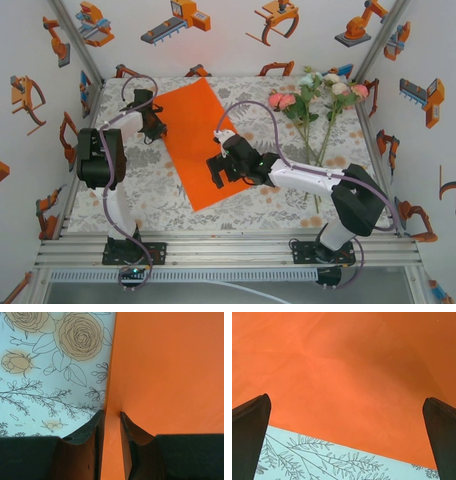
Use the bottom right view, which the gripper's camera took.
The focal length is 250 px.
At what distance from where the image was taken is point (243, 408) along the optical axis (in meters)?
0.12

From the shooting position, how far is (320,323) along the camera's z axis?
0.694ft

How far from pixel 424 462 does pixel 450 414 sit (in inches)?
4.83

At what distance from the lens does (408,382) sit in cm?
21.0

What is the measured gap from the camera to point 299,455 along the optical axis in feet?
0.80

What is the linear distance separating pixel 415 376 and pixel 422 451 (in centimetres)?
6.5

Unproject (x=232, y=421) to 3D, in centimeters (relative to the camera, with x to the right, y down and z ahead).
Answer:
(-4.5, 1.0, 10.5)

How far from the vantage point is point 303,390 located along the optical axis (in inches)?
8.99

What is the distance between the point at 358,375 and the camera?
216mm

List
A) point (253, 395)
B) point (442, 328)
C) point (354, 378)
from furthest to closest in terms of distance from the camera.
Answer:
point (253, 395) → point (354, 378) → point (442, 328)

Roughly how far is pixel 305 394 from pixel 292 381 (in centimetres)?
1.6

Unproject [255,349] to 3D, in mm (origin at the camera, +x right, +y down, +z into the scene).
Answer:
(-81, -42, 229)

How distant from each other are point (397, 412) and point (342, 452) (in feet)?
0.20

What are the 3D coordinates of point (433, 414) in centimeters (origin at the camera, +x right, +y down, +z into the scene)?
(4.7, 1.0, 13.2)

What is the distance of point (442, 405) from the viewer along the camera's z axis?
12.5 centimetres

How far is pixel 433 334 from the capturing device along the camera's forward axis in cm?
19.7

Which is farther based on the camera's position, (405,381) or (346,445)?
(346,445)

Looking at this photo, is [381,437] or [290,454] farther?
[290,454]

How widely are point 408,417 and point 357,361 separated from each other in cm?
6.4

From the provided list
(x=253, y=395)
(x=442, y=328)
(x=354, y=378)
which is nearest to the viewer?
(x=442, y=328)

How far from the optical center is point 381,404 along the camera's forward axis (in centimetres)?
21.8

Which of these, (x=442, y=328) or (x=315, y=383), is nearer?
(x=442, y=328)

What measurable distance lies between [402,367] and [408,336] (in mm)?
25
